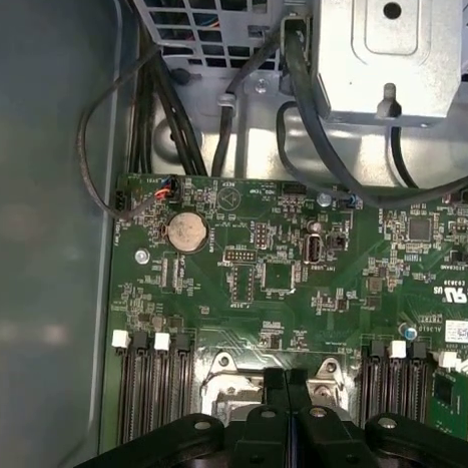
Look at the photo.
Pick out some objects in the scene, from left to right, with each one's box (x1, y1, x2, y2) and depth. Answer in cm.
1. black memory slot: [117, 350, 131, 445]; 20.4 cm
2. black memory slot: [139, 352, 152, 436]; 20.3 cm
3. black cable: [155, 55, 207, 176]; 21.8 cm
4. black memory slot: [156, 352, 171, 427]; 20.4 cm
5. black memory slot: [176, 352, 192, 418]; 20.5 cm
6. black cable: [211, 28, 281, 176]; 18.4 cm
7. black cable: [276, 101, 352, 199]; 21.3 cm
8. black memory slot: [386, 359, 407, 414]; 20.3 cm
9. black cable: [390, 126, 418, 188]; 21.9 cm
10. black memory slot: [403, 360, 425, 421]; 20.2 cm

